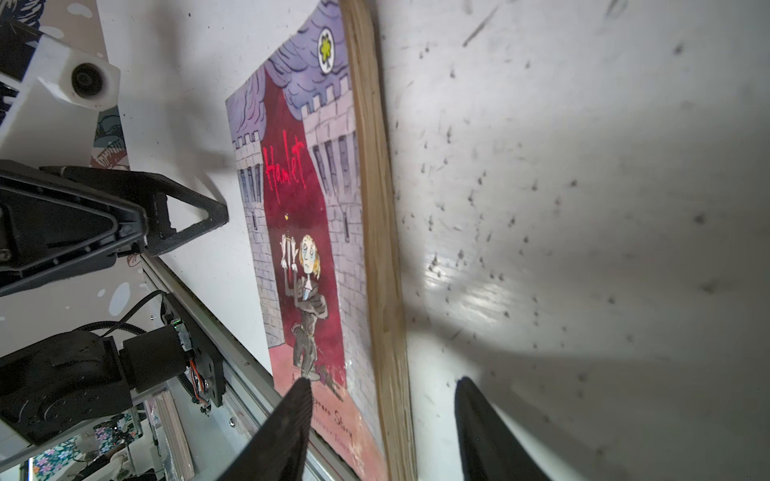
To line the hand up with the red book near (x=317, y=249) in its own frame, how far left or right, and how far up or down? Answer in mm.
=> It's 31 mm to the left and 22 mm up.
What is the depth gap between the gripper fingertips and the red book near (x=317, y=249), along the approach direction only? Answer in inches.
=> Roughly 2.1 in ahead of the tips.
